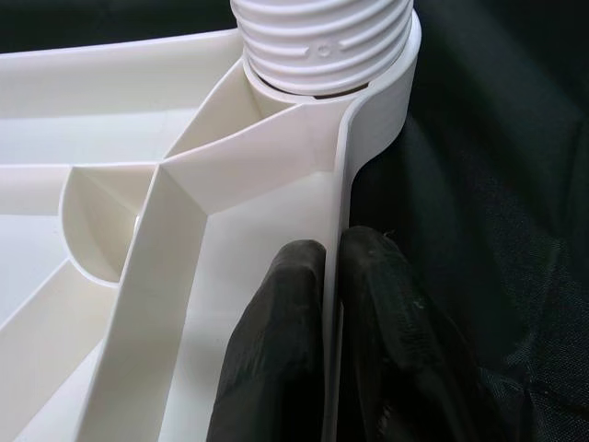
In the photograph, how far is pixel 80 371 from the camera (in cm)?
12.5

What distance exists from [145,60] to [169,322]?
107 millimetres

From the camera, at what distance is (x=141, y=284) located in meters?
0.120

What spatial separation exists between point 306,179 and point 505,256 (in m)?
0.068

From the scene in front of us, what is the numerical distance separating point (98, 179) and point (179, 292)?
57 millimetres

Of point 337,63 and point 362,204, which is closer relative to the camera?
point 337,63

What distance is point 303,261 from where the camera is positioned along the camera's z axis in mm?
81

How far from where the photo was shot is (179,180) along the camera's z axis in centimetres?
14.2

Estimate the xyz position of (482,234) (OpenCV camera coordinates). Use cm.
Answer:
(5.9, 0.5, 11.9)

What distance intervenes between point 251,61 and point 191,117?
5.3cm

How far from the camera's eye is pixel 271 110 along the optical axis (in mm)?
125

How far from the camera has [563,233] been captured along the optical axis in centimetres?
11.3

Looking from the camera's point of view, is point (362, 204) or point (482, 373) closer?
point (482, 373)

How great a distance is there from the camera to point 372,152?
123 mm

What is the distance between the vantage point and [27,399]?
12.2 cm

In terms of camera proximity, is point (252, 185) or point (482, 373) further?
point (252, 185)

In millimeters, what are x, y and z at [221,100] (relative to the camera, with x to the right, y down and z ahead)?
(-30, -47, 146)

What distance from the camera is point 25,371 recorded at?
12.1 cm

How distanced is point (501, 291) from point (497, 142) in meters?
0.056

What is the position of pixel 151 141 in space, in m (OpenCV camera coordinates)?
(-0.067, -0.036, 0.171)

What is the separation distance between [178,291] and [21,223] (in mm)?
98
